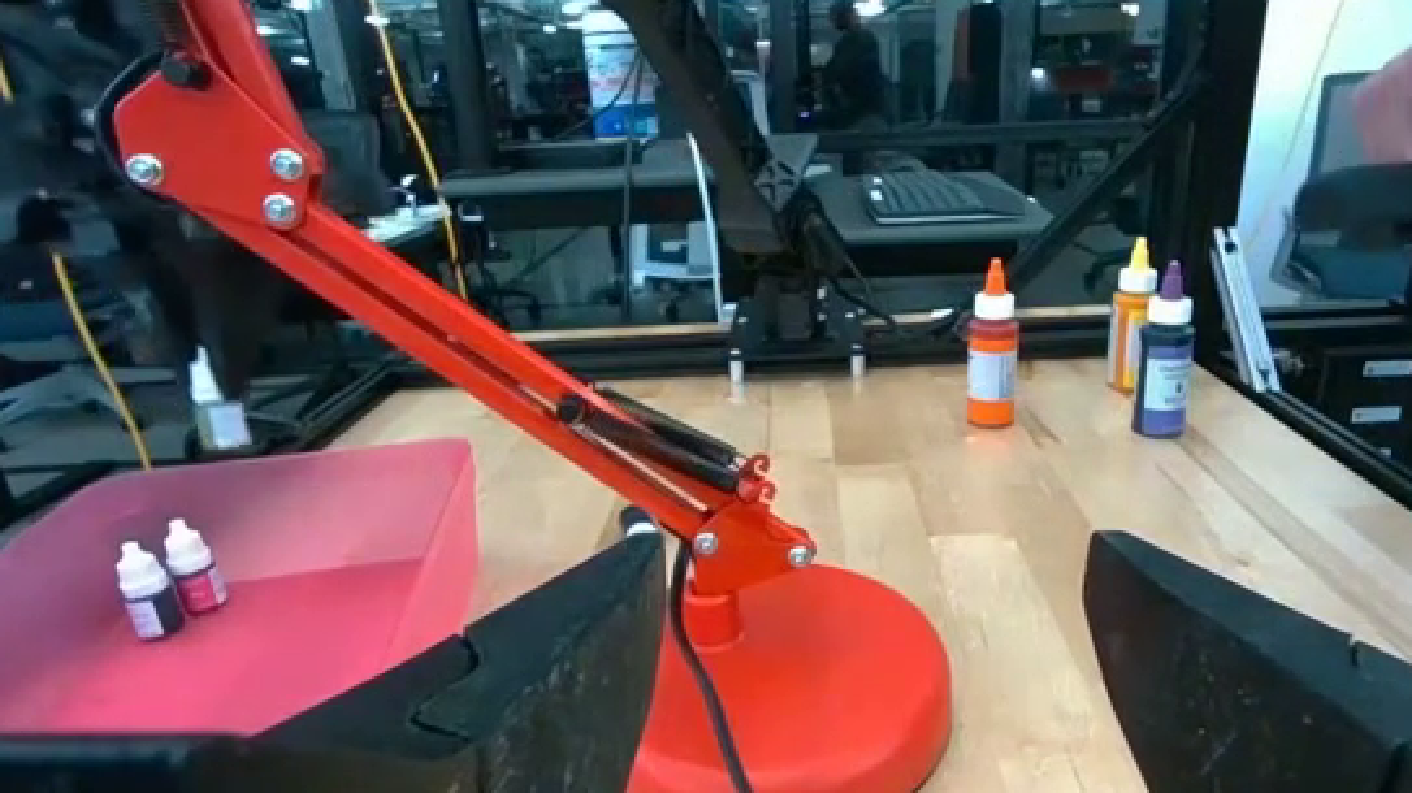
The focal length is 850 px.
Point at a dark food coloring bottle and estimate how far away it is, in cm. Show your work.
Pixel: (144, 583)
Edges: (131, 541), (163, 634)
Size in the image = sqrt((163 - 131)^2 + (634 - 541)^2) = 98 px
Physical size ≈ 4.8 cm
Depth = focal length * physical size / size in the image = 850 * 4.8 / 98 = 41.6 cm
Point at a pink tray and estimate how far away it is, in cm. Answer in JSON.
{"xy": [341, 529], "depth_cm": 46.3}
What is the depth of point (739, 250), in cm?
69.8
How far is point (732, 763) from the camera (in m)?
0.282
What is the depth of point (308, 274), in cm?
26.7
